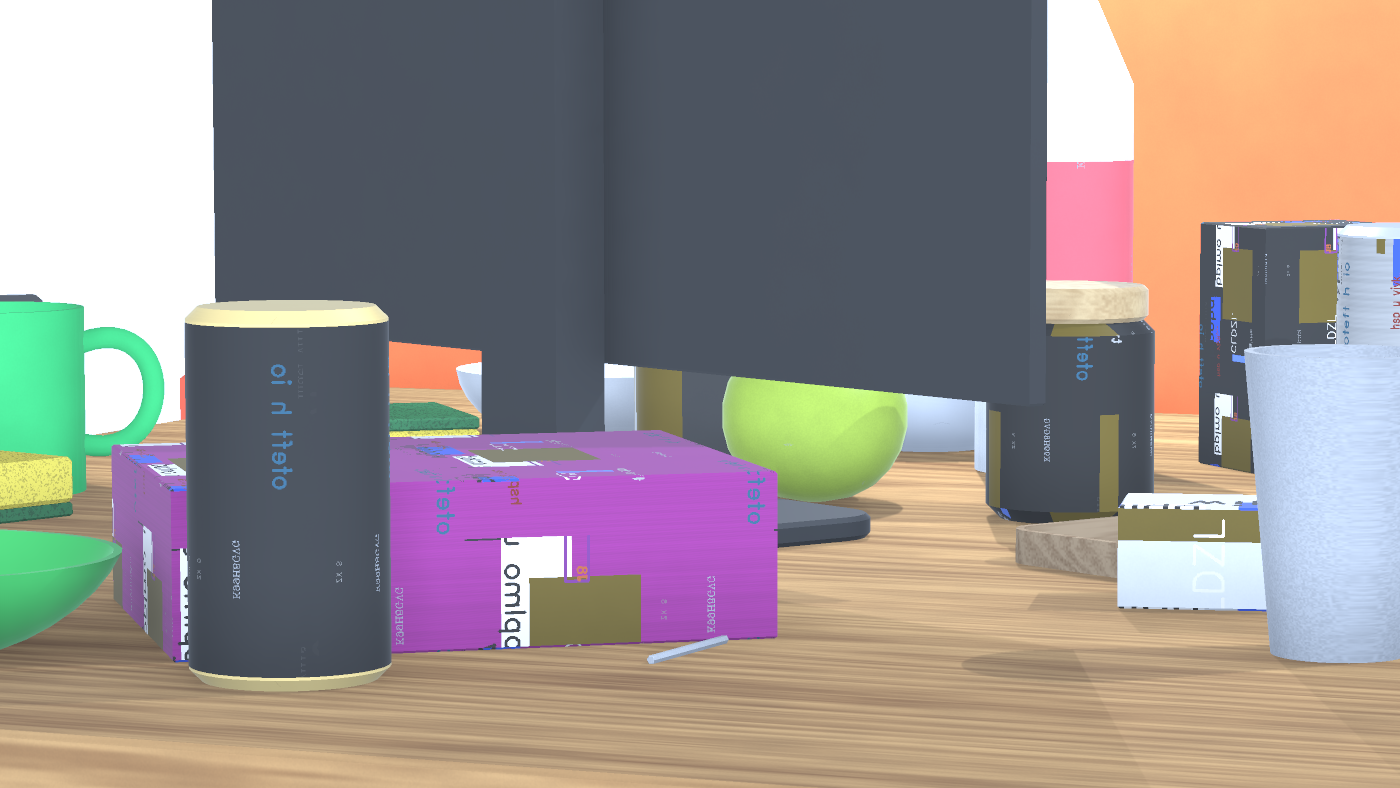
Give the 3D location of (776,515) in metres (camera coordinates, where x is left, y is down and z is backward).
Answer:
(-0.027, 0.042, -1.448)

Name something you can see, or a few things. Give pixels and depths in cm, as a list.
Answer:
- cup [1328, 498]: 138.3 cm
- can [288, 494]: 132.6 cm

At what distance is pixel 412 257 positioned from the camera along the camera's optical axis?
6.127 ft

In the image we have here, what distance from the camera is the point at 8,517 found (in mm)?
1805

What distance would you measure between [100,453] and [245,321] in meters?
0.631

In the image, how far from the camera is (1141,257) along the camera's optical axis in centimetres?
232.7

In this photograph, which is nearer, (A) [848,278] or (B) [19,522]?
(A) [848,278]

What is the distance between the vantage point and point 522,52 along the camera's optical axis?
1.745 m

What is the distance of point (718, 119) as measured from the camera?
168.4 centimetres

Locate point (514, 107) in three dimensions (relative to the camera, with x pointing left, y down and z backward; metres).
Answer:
(0.078, -0.120, -1.752)

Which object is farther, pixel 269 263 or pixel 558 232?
pixel 269 263

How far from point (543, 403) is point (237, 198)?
11.83 inches

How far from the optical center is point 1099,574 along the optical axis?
1.621 metres

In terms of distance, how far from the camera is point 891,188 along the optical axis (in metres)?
1.600

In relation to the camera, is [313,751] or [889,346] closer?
[313,751]

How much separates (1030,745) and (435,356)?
1.301 m

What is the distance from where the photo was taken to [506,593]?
4.676 ft

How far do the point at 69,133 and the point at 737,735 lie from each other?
174.45 inches
